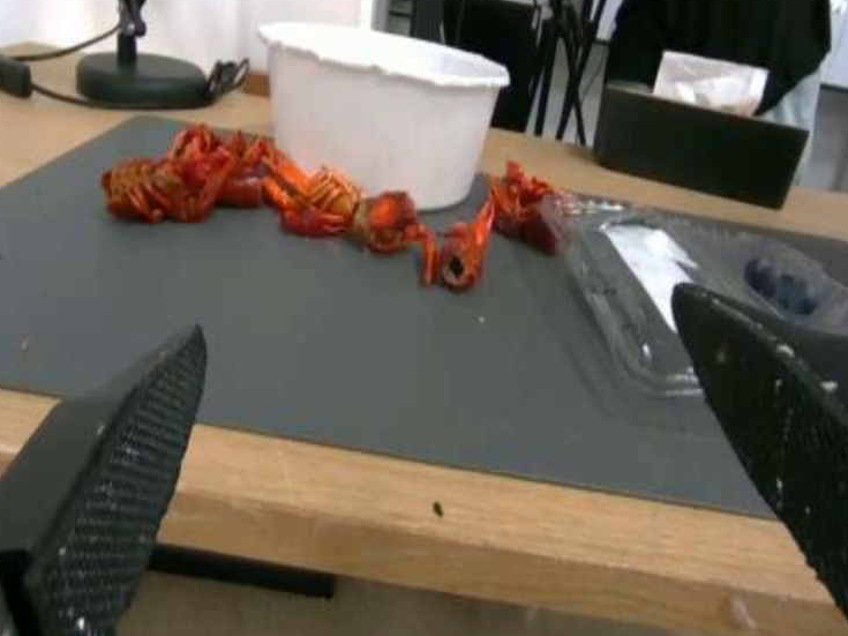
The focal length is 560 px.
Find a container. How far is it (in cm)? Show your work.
Pixel: (387, 109)
Opposite edges: (270, 83), (483, 141)
Size in the image = sqrt((483 - 270)^2 + (141 - 83)^2) = 221 px
True size ≈ 18.7 cm
Distance = focal length * true size / size in the image = 560 * 18.7 / 221 = 47.4 cm
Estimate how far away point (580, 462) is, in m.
0.251
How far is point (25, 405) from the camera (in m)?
0.232
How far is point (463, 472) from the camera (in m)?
0.236
